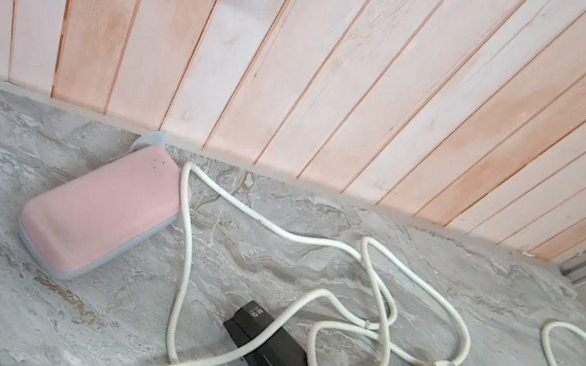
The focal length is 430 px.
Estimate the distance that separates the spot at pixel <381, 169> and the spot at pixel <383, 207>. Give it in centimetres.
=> About 5.0 centimetres apart.
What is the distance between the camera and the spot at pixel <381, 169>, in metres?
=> The spot at pixel <381, 169> sits about 0.657 metres away.
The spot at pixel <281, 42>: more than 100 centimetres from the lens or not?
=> no
